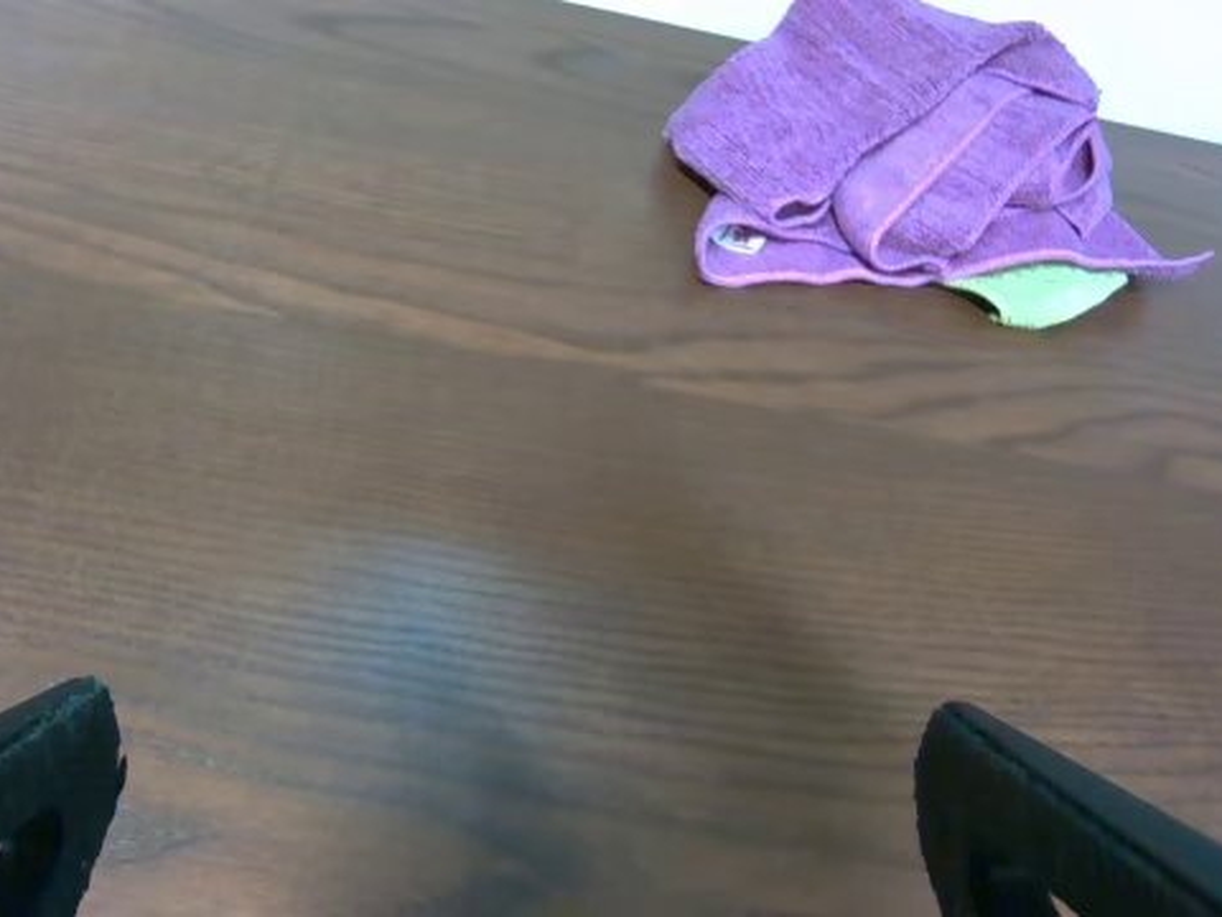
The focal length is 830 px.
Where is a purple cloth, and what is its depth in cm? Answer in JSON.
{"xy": [905, 141], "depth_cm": 38.6}
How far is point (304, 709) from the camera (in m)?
0.217
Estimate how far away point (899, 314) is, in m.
0.376
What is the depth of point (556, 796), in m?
0.214
